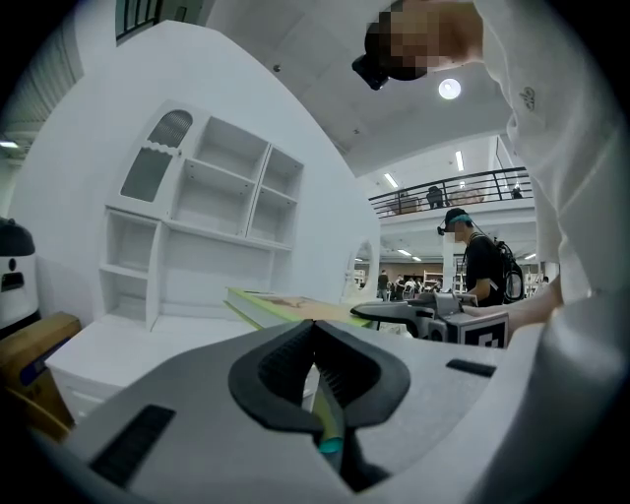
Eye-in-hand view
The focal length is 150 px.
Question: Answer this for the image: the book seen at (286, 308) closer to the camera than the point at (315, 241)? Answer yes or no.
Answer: Yes.

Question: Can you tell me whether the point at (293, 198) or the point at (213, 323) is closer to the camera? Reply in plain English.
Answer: Of the point at (293, 198) and the point at (213, 323), nearest the camera position is the point at (213, 323).

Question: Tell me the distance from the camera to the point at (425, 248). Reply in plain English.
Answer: The point at (425, 248) has a depth from the camera of 206.7 in.

